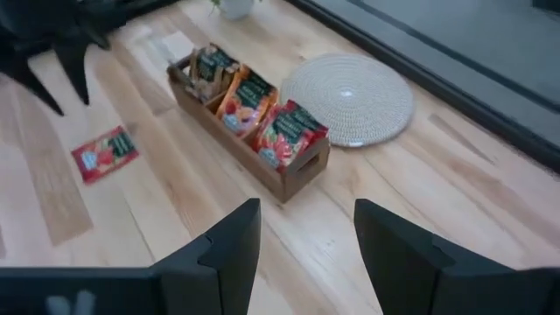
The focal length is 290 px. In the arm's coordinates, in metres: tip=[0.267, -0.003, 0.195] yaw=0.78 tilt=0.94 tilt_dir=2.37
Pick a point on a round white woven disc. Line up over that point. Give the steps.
Round white woven disc: at (347, 98)
Spot straight below the gripper: (297, 292)
Gap right in the picture ≈ 0.083 m
Gap up in the picture ≈ 0.265 m
Picture right, in the arm's axes = (cos(yaw), sin(yaw)) = (cos(0.78), sin(0.78)) = (0.711, 0.703)
Picture up, in the arm's axes = (-sin(yaw), cos(yaw)) = (-0.703, 0.711)
Move = gap right * picture right + gap up * picture up = 0.083 * (0.711, 0.703) + 0.265 * (-0.703, 0.711) = (-0.127, 0.247) m
Target = tip + move = (0.267, -0.003) + (-0.127, 0.247) = (0.140, 0.244) m
Distance to move = sqrt((-0.127)^2 + 0.247^2) = 0.278 m
Lined up before moving (within 0.02 m)? 0.278 >= 0.02, so no
